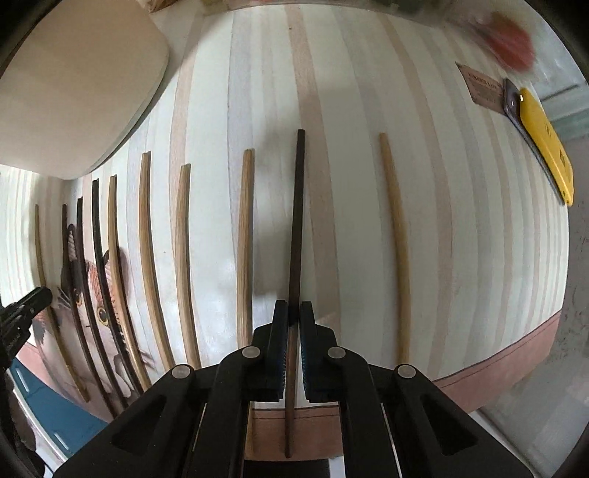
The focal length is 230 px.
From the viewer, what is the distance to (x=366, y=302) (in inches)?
6.23

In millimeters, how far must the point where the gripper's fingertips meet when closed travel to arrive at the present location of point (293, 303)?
21

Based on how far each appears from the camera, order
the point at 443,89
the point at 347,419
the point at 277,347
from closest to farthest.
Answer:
1. the point at 347,419
2. the point at 277,347
3. the point at 443,89

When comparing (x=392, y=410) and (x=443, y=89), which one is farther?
(x=443, y=89)

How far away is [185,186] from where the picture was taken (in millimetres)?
153

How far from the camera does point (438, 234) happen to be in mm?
153

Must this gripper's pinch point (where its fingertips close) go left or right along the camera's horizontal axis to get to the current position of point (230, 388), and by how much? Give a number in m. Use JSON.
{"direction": "left", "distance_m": 0.021}

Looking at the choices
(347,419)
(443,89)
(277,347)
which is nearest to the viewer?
(347,419)

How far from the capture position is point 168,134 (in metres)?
0.149

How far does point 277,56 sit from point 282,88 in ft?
0.133

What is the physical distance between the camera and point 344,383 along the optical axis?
6.4 cm

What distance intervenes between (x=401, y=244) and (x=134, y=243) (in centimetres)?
21.3

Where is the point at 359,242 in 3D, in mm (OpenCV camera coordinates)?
(46, -5, 155)

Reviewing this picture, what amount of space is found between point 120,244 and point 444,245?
27.4 centimetres

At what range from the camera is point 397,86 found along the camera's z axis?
0.142 m

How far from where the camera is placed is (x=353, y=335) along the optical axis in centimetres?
16.1

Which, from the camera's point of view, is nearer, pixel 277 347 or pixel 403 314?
pixel 277 347

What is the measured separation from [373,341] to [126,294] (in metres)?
0.217

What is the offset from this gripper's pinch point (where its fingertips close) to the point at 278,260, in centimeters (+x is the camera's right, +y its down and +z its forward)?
(-1.1, -2.9, 2.7)

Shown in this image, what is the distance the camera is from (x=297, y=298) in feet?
0.501

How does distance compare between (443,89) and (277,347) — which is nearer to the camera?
(277,347)

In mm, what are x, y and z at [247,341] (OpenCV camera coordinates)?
(-35, 69, 160)

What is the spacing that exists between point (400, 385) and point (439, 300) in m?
0.131

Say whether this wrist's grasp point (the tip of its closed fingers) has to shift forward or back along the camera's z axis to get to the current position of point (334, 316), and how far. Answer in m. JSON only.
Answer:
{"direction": "forward", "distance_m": 0.030}

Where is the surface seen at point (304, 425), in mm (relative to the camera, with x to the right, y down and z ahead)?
(11, 166, 166)

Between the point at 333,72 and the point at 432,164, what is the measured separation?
111 mm

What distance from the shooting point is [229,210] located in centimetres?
15.4
